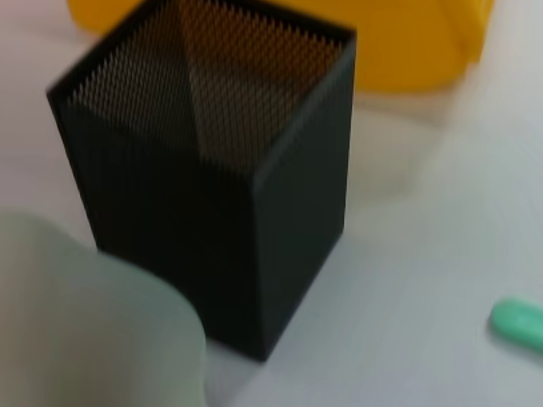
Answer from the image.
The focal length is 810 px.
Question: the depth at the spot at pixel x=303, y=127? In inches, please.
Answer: Somewhere near 9.9 inches.

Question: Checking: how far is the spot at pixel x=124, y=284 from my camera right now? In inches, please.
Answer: 10.8 inches or so.

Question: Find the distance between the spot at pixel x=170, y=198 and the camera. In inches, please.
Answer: 10.1 inches.

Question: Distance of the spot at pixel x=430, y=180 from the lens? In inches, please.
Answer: Looks like 14.6 inches.

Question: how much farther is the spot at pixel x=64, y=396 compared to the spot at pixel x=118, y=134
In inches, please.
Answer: Depth difference is 2.1 inches.

